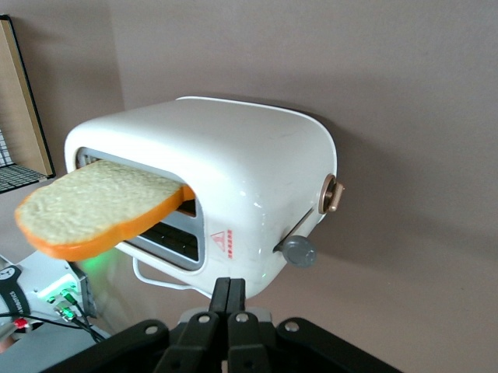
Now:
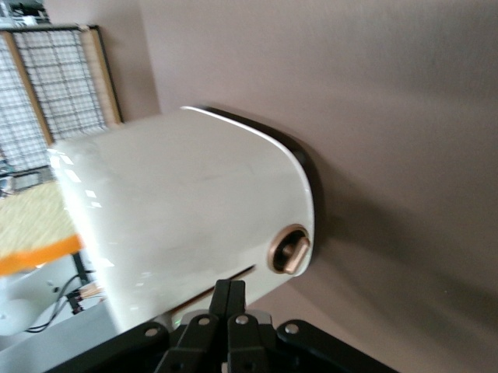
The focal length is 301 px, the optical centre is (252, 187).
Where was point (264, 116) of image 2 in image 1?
[279, 99]
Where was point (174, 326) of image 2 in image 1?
[298, 244]
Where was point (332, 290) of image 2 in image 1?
[340, 231]
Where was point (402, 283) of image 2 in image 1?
[402, 203]
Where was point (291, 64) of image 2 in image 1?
[312, 56]
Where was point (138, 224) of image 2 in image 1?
[263, 166]
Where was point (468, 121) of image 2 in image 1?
[448, 87]
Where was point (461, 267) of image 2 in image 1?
[443, 178]
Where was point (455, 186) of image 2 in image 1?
[440, 127]
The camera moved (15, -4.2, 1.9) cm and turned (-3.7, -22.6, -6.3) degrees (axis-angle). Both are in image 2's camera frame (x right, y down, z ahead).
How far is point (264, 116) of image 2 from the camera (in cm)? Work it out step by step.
Match in image 1: (279, 99)
Lens distortion: small
Without the rotation = (279, 99) rotated by (3.7, 22.6, 6.3) degrees = (425, 75)
Parallax in x = 425 - 264 = 161 px
Pixels from centre = 425 - 252 = 173 px
Depth = (focal length * move right - pixels from centre * move ahead) / parallax = (301 * 15 - 173 * 1.9) / 161 = (4515 - 328.7) / 161 = 4186.3 / 161 = 26.0 cm
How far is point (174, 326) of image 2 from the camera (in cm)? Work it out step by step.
Match in image 1: (298, 244)
Lens distortion: small
Without the rotation = (298, 244) rotated by (3.7, 22.6, 6.3) degrees = (426, 243)
Parallax in x = 426 - 174 = 252 px
Pixels from centre = 426 - 252 = 174 px
Depth = (focal length * move right - pixels from centre * move ahead) / parallax = (301 * 15 - 174 * 1.9) / 252 = (4515 - 330.6) / 252 = 4184.4 / 252 = 16.6 cm
